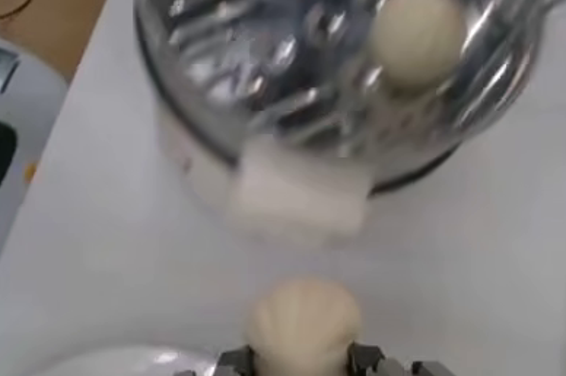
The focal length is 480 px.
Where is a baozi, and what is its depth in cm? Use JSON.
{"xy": [423, 29], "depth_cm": 35.6}
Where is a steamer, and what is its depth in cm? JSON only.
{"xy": [302, 59], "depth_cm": 38.0}
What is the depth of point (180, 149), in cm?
47.6
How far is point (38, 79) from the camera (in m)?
1.028
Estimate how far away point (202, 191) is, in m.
0.483
